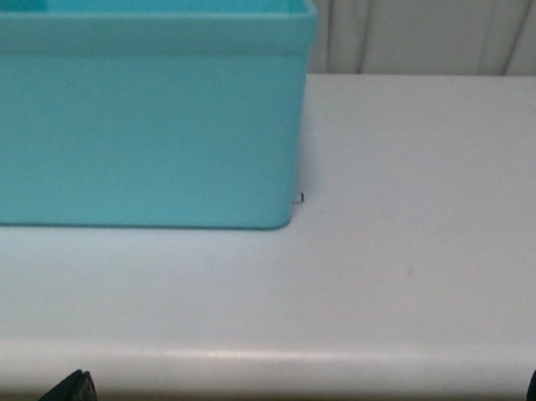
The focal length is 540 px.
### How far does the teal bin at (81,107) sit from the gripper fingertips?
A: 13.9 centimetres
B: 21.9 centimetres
B

